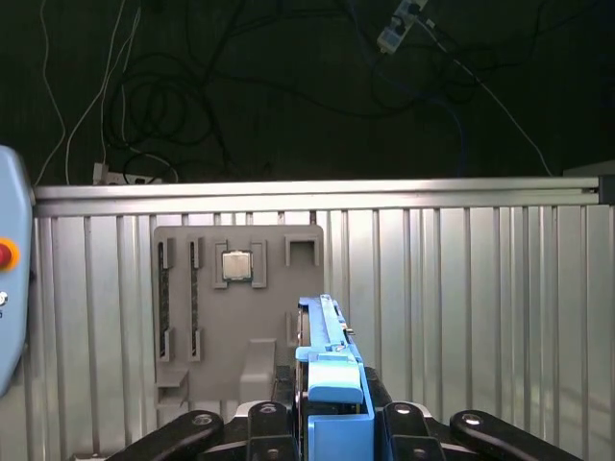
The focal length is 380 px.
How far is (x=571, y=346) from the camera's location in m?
0.497

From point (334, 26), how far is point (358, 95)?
0.247 meters

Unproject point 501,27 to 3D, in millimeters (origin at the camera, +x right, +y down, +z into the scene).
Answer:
(681, -733, 1321)

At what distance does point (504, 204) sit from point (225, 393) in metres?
0.429

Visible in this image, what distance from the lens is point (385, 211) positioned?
0.482m

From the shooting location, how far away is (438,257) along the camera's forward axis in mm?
487

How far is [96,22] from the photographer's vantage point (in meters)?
1.268

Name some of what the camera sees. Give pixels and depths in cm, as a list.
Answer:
- small square chip (235,266): 45.3 cm
- disk (328,347): 15.5 cm
- grey fixture plate (208,323): 46.3 cm
- ribbed metal table (461,289): 48.9 cm

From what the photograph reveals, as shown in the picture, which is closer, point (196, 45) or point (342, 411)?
point (342, 411)

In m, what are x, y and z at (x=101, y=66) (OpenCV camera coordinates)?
(-0.697, -0.571, 1.270)

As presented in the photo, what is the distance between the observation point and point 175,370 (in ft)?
1.504

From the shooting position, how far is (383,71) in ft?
4.283

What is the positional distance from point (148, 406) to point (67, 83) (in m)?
1.243

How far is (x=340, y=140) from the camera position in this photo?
130.6 cm

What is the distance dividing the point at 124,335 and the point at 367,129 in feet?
3.504

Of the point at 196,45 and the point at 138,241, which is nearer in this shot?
the point at 138,241

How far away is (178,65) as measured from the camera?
1273 millimetres
